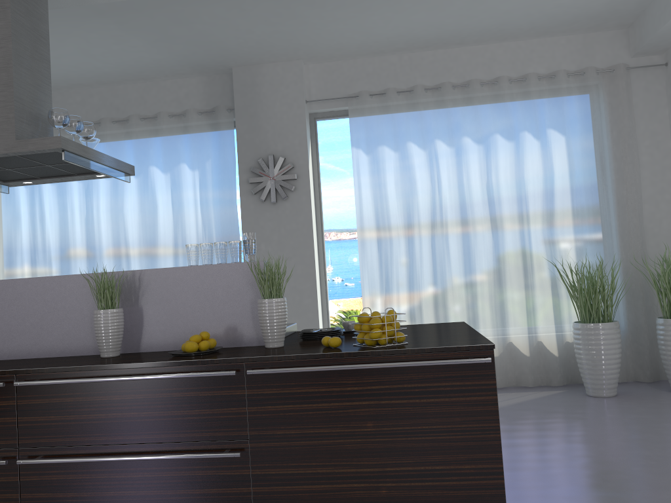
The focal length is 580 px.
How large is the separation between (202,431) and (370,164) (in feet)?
12.8

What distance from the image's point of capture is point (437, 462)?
8.10 ft

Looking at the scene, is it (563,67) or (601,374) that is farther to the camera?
(563,67)

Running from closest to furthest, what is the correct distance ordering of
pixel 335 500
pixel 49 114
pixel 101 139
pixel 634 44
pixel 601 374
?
pixel 335 500 < pixel 49 114 < pixel 601 374 < pixel 634 44 < pixel 101 139

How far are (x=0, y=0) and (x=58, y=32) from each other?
179cm

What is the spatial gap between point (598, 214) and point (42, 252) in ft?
19.2

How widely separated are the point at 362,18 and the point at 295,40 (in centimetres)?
73

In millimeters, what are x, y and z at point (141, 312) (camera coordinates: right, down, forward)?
(-1049, 332, 3147)

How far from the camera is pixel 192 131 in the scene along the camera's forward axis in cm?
621

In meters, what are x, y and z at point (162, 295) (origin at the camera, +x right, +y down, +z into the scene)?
(-0.94, 0.24, 3.14)

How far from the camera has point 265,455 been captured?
2.56 metres

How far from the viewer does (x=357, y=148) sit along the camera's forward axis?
6.05m

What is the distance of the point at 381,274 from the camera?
5.92m

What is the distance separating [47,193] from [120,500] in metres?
4.73

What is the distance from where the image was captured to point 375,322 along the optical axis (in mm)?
2650

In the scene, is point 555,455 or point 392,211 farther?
point 392,211

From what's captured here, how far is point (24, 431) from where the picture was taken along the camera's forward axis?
2.69 metres

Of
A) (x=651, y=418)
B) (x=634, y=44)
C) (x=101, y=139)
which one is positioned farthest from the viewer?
(x=101, y=139)

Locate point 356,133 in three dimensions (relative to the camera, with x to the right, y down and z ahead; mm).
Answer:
(215, -1233, 6056)

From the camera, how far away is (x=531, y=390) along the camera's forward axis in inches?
221

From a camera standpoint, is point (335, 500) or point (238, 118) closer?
point (335, 500)

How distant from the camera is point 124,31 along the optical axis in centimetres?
514

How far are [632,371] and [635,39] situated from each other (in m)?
3.23
